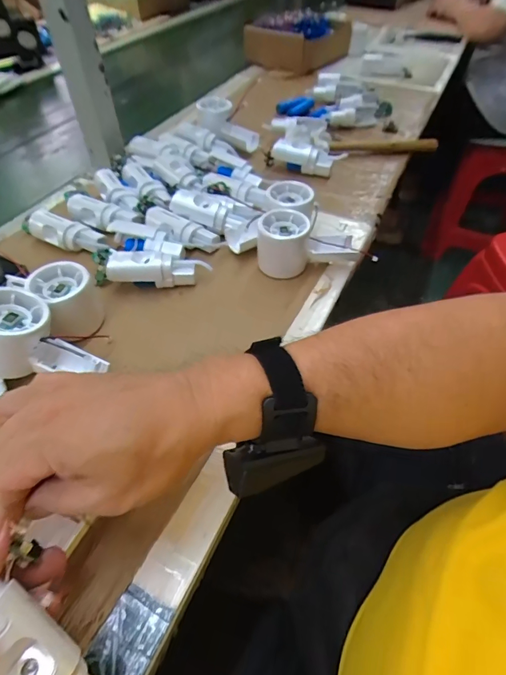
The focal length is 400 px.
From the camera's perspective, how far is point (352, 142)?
0.679 m

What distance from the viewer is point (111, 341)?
1.301ft

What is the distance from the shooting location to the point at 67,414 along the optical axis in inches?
7.91

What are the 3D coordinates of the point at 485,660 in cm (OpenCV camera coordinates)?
(12.0, 16.6, 20.5)

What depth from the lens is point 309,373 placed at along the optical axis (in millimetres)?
248

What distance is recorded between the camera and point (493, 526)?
25.6 cm

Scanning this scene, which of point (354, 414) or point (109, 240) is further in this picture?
point (109, 240)

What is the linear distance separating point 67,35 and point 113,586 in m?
0.602

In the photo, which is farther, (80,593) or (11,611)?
(80,593)

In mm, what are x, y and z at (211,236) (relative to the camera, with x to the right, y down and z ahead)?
(-51, -122, 481)

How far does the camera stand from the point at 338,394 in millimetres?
245

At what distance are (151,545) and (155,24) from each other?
4.958ft

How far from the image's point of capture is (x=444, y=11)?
3.290ft

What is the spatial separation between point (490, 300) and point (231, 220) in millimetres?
314

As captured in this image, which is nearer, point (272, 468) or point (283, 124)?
point (272, 468)

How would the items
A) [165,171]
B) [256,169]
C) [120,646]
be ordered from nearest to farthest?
[120,646] → [165,171] → [256,169]

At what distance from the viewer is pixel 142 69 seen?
1293 mm

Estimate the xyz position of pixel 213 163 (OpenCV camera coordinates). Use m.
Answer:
(-0.058, -0.254, 0.584)

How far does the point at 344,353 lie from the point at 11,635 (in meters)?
0.225

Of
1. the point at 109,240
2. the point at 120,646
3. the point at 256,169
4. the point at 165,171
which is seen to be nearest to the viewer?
the point at 120,646

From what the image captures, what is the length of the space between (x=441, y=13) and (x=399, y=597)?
1.289m

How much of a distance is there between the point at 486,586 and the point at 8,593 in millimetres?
260

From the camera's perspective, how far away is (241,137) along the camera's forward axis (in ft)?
2.100
